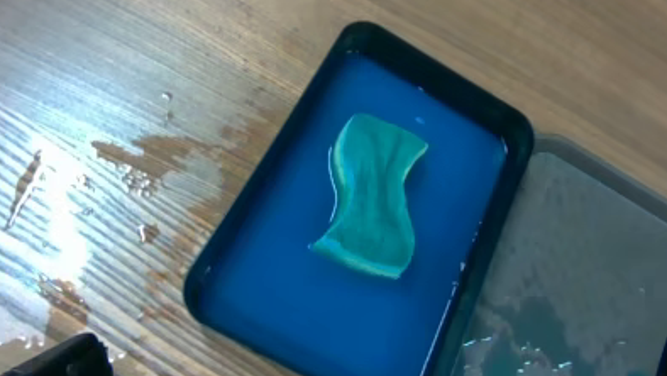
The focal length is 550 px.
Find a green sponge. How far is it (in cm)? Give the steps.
Location: (368, 241)
Opposite edges: (358, 269), (388, 123)
Apparent span = sqrt((388 - 358)**2 + (269 - 123)**2) = 149 px
Actual span ~ 11.5 cm
Depth = focal length * actual span / apparent span = 550 * 11.5 / 149 = 42.4 cm
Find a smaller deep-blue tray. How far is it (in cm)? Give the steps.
Location: (359, 329)
Opposite edges: (298, 369), (453, 72)
Apparent span = sqrt((453 - 298)**2 + (369 - 72)**2) = 335 px
Actual span ~ 26.3 cm
Depth = focal length * actual span / apparent span = 550 * 26.3 / 335 = 43.2 cm
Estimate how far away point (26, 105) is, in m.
0.383
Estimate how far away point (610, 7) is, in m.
0.616
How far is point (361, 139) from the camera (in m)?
0.420
